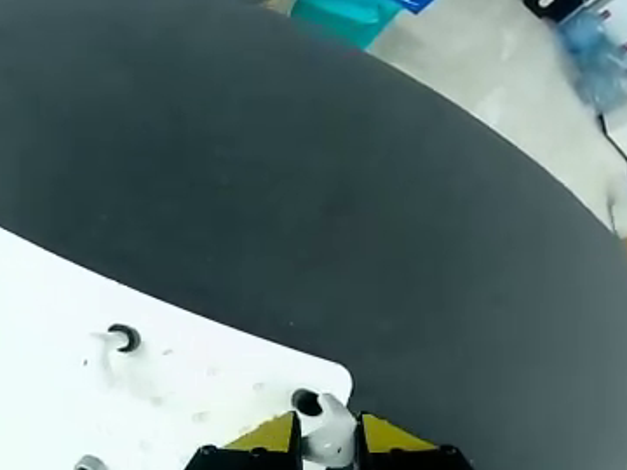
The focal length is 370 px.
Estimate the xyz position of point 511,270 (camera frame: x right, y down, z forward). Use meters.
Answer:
(0.126, 0.020, 0.210)

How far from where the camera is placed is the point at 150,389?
0.129 m

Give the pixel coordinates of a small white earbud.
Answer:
(323, 432)

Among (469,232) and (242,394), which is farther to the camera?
(469,232)

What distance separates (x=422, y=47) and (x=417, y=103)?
1.450 m

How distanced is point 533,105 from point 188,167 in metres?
1.952

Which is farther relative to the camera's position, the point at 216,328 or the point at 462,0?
the point at 462,0

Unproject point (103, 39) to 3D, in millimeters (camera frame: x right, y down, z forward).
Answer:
(-123, -119, 169)

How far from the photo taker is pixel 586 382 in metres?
0.214

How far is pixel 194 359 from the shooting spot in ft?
0.452

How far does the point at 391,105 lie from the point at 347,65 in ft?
0.121

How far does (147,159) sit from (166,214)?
0.030 m

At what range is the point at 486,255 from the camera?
0.678 feet

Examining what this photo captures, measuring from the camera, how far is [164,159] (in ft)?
0.535

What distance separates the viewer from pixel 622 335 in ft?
0.804

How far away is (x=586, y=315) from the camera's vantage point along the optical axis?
229mm

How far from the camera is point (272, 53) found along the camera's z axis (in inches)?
7.76

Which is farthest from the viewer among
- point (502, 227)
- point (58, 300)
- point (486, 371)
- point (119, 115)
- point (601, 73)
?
point (601, 73)
